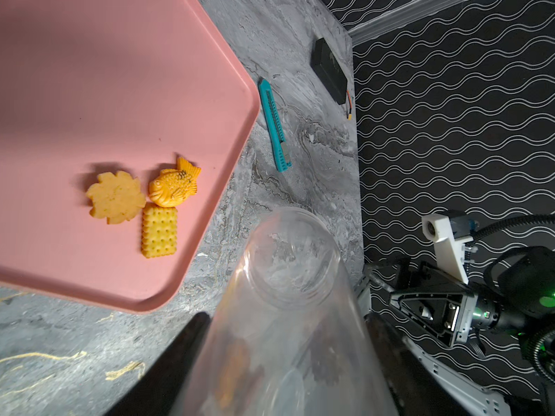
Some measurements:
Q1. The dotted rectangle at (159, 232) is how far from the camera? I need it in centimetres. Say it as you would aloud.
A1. Twenty-four centimetres

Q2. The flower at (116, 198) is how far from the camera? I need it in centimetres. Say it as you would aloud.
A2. Twenty-one centimetres

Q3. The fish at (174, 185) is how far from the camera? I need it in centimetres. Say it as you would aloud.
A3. Twenty-four centimetres

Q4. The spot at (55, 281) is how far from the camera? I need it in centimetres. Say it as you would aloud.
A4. Nineteen centimetres

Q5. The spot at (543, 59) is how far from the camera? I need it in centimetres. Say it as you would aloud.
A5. Forty-eight centimetres

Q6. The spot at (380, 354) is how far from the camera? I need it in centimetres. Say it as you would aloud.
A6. Eight centimetres

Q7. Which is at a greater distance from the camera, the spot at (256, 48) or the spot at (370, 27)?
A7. The spot at (370, 27)

